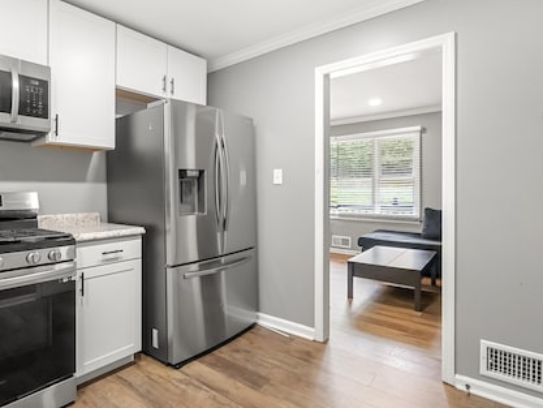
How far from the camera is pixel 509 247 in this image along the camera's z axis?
84.8 inches

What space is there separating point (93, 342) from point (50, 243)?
0.73 metres

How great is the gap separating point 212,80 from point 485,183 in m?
2.48

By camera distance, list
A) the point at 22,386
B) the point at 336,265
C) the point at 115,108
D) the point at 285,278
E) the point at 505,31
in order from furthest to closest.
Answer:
1. the point at 336,265
2. the point at 285,278
3. the point at 115,108
4. the point at 505,31
5. the point at 22,386

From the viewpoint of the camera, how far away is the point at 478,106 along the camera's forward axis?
220 centimetres

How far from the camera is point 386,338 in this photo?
302 centimetres

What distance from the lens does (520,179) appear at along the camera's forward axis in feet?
6.93

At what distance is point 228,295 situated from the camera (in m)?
2.75

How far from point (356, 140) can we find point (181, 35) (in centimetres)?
467

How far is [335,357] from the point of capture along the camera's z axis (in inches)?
103

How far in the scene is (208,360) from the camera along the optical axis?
8.12ft

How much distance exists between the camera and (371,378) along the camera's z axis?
2.37 m

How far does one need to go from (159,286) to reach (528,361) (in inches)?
87.2

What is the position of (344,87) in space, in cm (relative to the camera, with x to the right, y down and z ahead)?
(92, -153, 466)

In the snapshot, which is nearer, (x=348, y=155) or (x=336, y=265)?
(x=336, y=265)

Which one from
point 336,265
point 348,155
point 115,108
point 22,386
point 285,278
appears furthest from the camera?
point 348,155

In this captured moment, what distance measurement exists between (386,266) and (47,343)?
10.4 ft

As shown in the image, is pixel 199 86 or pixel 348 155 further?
pixel 348 155

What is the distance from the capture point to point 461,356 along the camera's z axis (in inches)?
90.6

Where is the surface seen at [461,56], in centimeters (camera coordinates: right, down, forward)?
(113, -90, 224)

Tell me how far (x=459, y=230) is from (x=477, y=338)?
646 mm

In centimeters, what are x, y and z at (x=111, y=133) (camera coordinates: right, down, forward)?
(-118, -52, 240)

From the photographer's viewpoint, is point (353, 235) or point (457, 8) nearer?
point (457, 8)
